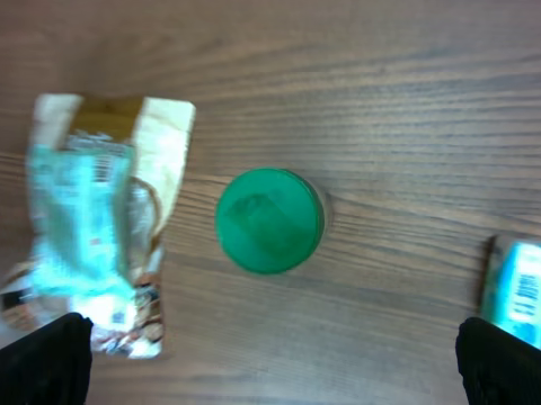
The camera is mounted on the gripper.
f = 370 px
Q: Would shifting the gripper to the left, as the camera sees it, shrink its sideways misalignment with the teal packet at pixel (525, 260)?
A: no
Q: When adding a border on one side to centre the teal packet at pixel (525, 260), which side is left without a border, right or left?
A: left
